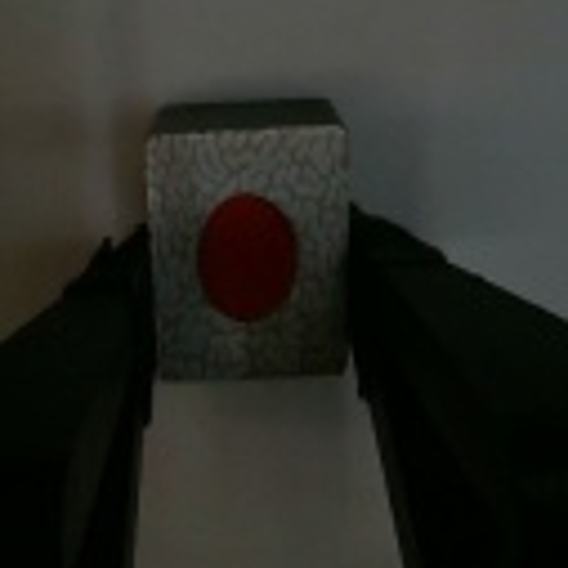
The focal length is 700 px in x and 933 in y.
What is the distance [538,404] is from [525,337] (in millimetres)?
14

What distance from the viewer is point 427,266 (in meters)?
0.116

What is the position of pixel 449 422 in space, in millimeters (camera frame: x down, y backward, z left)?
(13, -93, -21)

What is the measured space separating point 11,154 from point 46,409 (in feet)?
0.220

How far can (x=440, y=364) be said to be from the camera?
9.3 cm

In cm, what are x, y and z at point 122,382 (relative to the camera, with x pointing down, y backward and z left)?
(1.1, -10.1, 2.3)

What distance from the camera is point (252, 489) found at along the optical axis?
0.161m

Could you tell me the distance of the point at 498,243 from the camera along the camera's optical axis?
149 mm

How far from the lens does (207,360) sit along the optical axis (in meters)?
0.127

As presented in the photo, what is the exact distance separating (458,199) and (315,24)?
0.040 meters

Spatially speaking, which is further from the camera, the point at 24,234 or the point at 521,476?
the point at 24,234

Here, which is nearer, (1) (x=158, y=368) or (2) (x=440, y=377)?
(2) (x=440, y=377)

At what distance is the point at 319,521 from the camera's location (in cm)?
16.5

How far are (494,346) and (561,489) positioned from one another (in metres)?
0.019

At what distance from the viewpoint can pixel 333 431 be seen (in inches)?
6.24

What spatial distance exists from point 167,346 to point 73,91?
4.2 centimetres

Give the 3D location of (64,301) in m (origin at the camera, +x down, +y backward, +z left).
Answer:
(0.002, -0.107, 0.034)

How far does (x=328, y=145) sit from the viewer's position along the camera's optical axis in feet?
0.390

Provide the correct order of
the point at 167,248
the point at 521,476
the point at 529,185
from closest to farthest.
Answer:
the point at 521,476
the point at 167,248
the point at 529,185

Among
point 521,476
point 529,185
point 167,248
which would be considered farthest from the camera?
point 529,185

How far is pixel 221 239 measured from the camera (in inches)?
4.75

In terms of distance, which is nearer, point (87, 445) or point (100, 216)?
point (87, 445)

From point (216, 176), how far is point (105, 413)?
0.130ft
